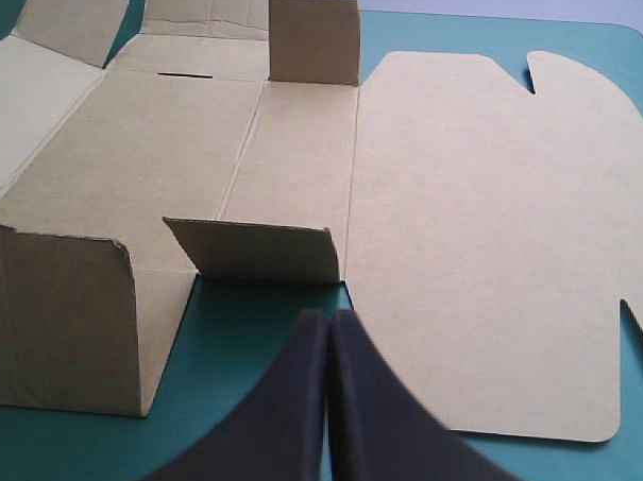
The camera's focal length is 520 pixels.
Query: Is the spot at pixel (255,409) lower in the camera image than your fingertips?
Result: Yes.
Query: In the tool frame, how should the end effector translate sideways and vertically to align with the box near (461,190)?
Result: You'd move 0.112 metres to the right and 0.064 metres down.
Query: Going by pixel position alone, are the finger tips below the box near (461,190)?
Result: Yes.
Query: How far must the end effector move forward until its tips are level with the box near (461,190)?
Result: Roughly 0.304 metres ahead of the tips.
